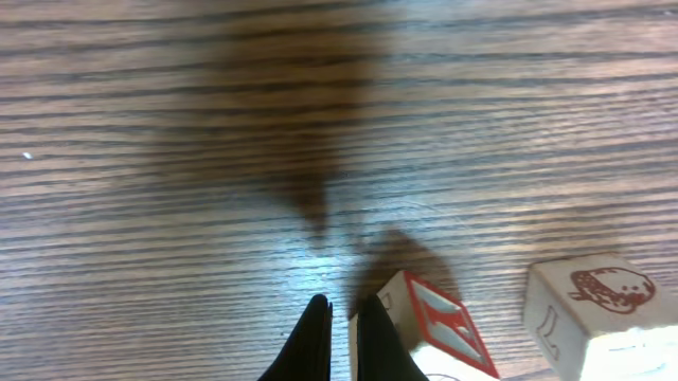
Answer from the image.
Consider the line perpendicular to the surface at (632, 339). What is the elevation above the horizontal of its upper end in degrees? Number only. 84
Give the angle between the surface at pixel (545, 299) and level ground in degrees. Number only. 89
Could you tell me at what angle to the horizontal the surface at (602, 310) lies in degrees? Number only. 89
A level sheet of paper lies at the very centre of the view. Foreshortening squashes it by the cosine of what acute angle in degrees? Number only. 26
